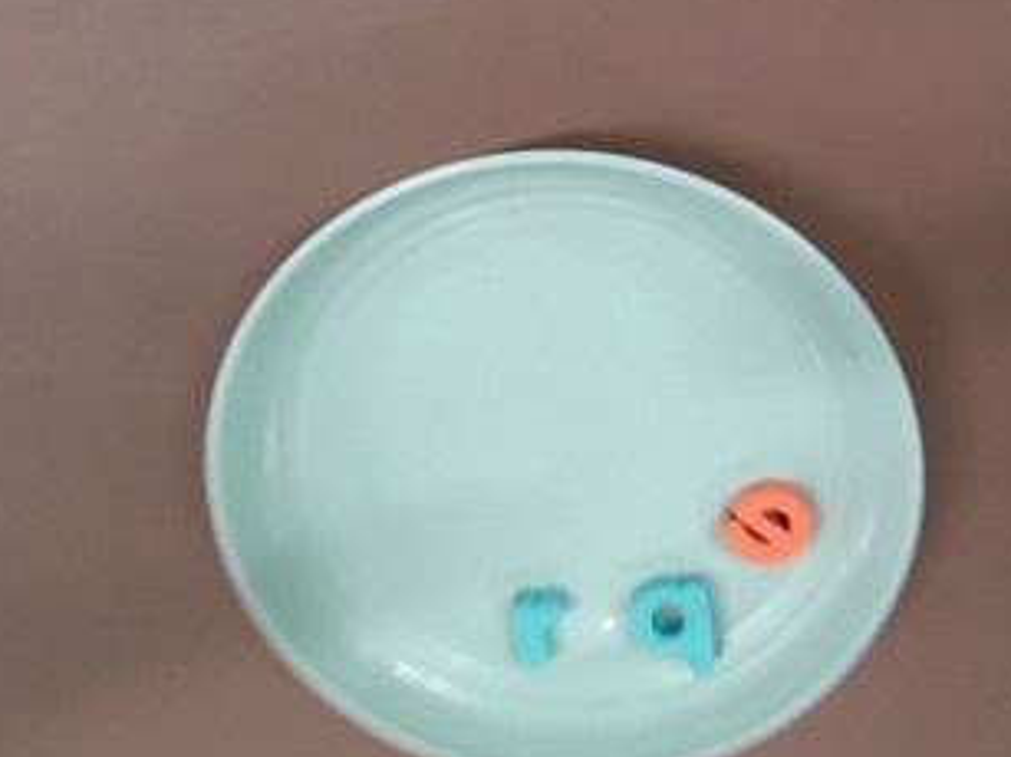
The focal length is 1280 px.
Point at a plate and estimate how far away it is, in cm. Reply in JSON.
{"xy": [512, 413], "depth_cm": 36.9}
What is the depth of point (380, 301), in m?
0.352
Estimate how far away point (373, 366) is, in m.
0.362
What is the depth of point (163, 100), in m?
0.339
